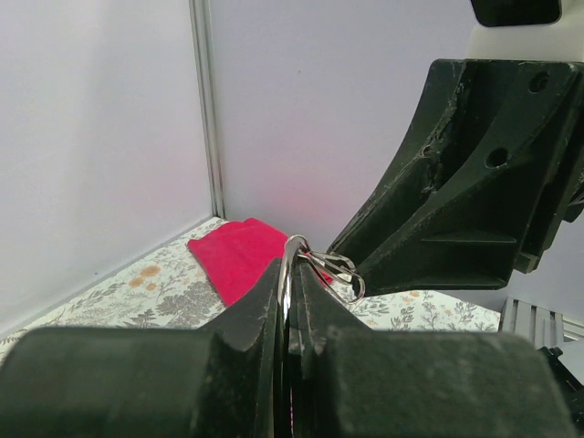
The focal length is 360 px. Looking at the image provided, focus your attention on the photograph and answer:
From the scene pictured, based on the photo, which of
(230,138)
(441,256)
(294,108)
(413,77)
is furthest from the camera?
(230,138)

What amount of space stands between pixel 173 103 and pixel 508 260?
78.9 cm

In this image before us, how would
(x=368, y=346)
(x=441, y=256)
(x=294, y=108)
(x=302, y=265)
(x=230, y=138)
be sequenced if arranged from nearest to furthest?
(x=368, y=346), (x=302, y=265), (x=441, y=256), (x=294, y=108), (x=230, y=138)

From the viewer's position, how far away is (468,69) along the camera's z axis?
0.164m

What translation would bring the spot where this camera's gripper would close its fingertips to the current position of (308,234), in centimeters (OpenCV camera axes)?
(4.0, 0.9, 73.4)

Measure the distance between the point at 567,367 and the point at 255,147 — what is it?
0.706m

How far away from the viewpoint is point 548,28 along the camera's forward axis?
152 millimetres

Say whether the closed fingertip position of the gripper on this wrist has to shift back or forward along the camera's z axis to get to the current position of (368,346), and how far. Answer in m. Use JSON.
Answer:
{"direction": "back", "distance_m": 0.117}

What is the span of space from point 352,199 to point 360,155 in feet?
0.331

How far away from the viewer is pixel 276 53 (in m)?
0.733

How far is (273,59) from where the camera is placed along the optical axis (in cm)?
74.3

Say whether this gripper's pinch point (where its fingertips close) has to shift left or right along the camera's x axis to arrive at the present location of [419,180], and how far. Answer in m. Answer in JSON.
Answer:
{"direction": "right", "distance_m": 0.063}

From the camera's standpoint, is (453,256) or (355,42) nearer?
(453,256)

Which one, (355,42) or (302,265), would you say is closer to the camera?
(302,265)

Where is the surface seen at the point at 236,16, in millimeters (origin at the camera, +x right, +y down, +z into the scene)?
(-122, -439, 746)

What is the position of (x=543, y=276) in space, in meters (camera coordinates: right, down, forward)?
(0.454, 0.097, 0.639)

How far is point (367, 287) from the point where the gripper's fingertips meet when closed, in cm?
3.6

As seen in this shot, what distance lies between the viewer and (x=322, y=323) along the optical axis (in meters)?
0.081

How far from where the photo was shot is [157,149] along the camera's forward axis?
793mm

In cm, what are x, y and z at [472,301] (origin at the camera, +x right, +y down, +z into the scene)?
(36.2, 15.8, 71.7)

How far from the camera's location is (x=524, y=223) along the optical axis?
0.155m

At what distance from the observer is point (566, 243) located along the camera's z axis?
23.56 inches

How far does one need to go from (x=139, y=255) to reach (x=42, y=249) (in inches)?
7.87

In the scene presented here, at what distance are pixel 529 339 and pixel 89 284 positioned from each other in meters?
0.826

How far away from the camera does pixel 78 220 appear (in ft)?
2.230

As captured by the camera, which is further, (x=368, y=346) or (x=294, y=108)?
(x=294, y=108)

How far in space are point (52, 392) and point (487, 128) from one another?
7.07 inches
